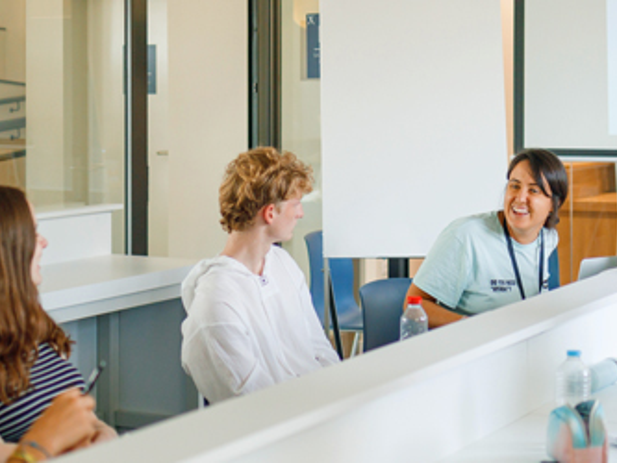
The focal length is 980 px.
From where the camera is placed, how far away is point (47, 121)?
14.5ft

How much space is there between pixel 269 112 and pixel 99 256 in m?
1.58

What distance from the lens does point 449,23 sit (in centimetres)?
413

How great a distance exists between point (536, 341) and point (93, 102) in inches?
116

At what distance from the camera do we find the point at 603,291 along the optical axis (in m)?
2.77

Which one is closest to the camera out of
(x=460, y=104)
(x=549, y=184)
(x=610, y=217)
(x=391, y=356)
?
(x=391, y=356)

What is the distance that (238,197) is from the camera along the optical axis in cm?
272

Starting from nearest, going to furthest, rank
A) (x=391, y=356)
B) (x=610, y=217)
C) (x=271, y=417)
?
(x=271, y=417)
(x=391, y=356)
(x=610, y=217)

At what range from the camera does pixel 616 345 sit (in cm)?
274

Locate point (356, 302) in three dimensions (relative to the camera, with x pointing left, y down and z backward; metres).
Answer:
(-0.25, 0.37, -5.08)

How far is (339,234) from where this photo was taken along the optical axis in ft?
13.7

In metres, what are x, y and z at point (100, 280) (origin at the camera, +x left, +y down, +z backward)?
(0.79, 0.19, -3.73)

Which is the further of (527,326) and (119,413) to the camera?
(119,413)

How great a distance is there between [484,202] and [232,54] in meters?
2.19

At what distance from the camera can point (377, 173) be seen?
4.16 m

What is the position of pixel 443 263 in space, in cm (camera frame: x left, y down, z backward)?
(-46, 11, -331)

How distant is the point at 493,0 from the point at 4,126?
2138 mm

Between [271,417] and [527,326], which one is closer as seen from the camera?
[271,417]

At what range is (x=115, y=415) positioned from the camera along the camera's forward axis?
4166mm

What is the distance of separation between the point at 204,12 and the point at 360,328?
245 centimetres

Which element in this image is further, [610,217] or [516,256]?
[610,217]

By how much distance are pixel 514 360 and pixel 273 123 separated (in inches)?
145

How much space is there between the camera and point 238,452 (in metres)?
1.34
